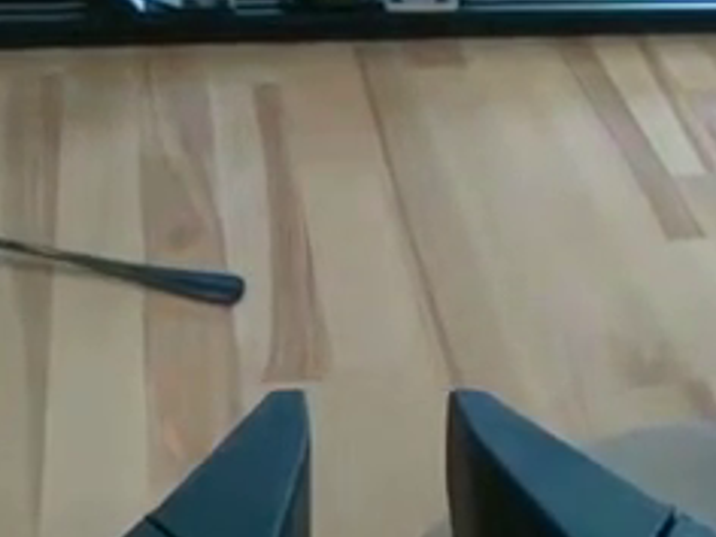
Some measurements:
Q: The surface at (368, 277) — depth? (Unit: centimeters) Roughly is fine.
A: Roughly 51 centimeters
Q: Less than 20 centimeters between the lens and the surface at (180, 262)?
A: No
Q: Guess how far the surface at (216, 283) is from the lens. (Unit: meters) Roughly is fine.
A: Roughly 0.49 meters
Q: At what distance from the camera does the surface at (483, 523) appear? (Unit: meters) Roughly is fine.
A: Roughly 0.10 meters
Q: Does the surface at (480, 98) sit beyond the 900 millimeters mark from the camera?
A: No
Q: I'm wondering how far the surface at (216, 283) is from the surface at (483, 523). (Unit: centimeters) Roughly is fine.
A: Roughly 40 centimeters
